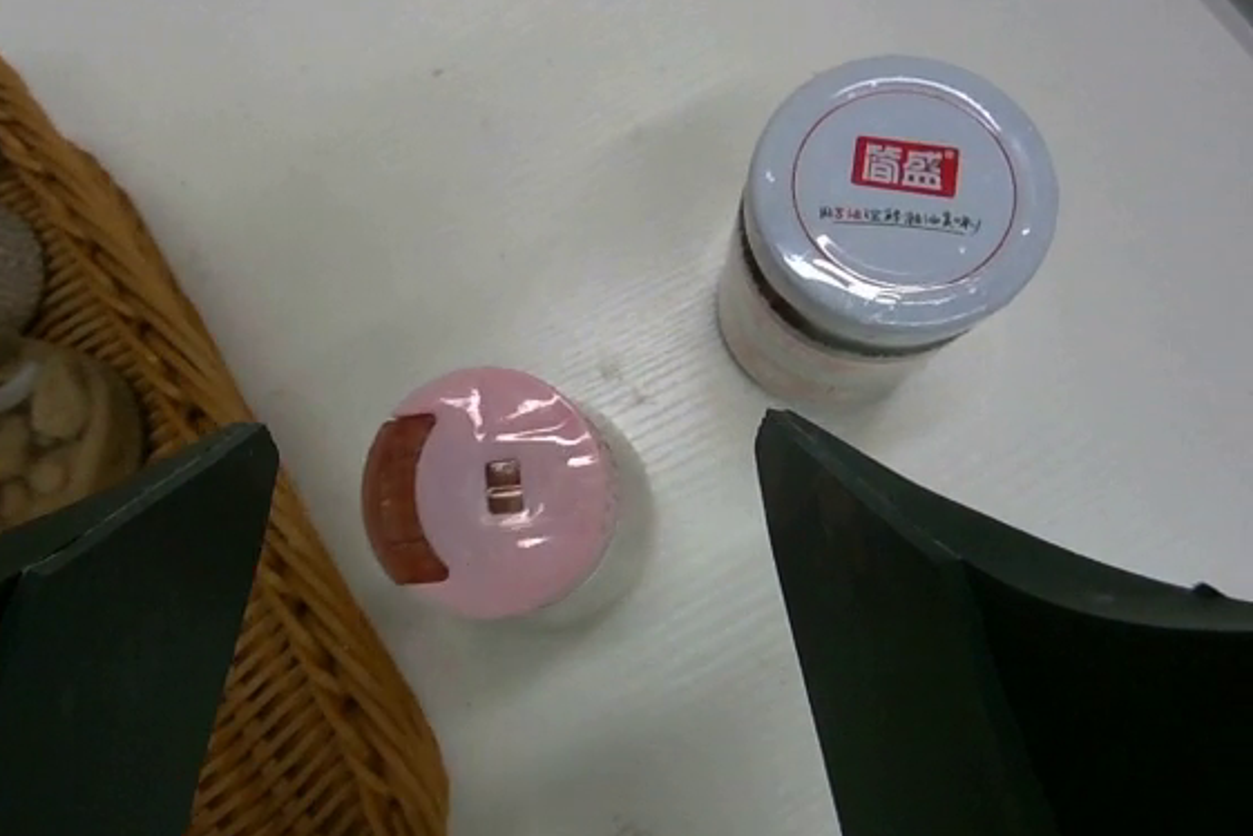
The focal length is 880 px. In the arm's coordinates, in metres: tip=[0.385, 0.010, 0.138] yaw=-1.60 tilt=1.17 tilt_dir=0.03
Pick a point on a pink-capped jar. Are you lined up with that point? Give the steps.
Pink-capped jar: at (494, 495)
Where the gripper would land if lowered vertically: (528, 451)
Gap right in the image ≈ -0.006 m
Gap up in the image ≈ -0.008 m
Image right, in the arm's axes = (cos(yaw), sin(yaw)) = (cos(-1.60), sin(-1.60)) = (-0.029, -1.000)
Image up, in the arm's axes = (-sin(yaw), cos(yaw)) = (1.000, -0.029)
Move = gap right × image right + gap up × image up = -0.006 × (-0.029, -1.000) + (-0.008) × (1.000, -0.029) = (-0.008, 0.006) m
Target = tip + move = (0.385, 0.010) + (-0.008, 0.006) = (0.377, 0.016) m
Distance to move = √((-0.008)² + 0.006²) = 0.010 m
Lined up (within 0.02 m)? 0.010 < 0.02, so yes
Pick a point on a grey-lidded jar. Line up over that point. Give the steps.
Grey-lidded jar: at (901, 204)
Where the gripper would land if lowered vertically: (528, 451)
Gap right in the image ≈ 0.076 m
Gap up in the image ≈ 0.048 m
Image right, in the arm's axes = (cos(yaw), sin(yaw)) = (cos(-1.60), sin(-1.60)) = (-0.029, -1.000)
Image up, in the arm's axes = (-sin(yaw), cos(yaw)) = (1.000, -0.029)
Move = gap right × image right + gap up × image up = 0.076 × (-0.029, -1.000) + 0.048 × (1.000, -0.029) = (0.046, -0.077) m
Target = tip + move = (0.385, 0.010) + (0.046, -0.077) = (0.431, -0.067) m
Distance to move = √(0.046² + (-0.077)²) = 0.090 m
Already lined up (within 0.02 m)? 0.090 ≥ 0.02, so no
